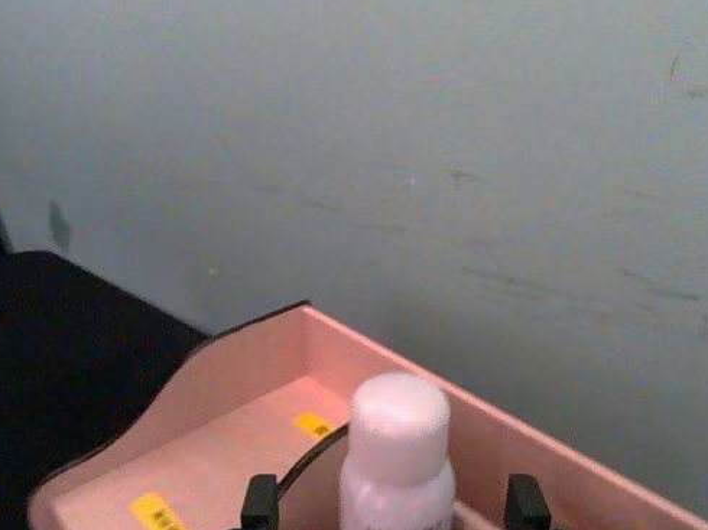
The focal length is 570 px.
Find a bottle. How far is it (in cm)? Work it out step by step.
Pixel: (396, 474)
Edge pixels: (340, 489), (454, 489)
Apparent size = 454 - 340 = 114 px
Physical size ~ 4.2 cm
Depth = focal length * physical size / apparent size = 570 * 4.2 / 114 = 21.0 cm
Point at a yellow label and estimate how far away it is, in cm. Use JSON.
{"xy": [149, 507], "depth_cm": 29.4}
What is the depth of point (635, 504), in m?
0.234
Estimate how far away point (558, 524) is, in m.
0.268
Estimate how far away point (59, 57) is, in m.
0.593
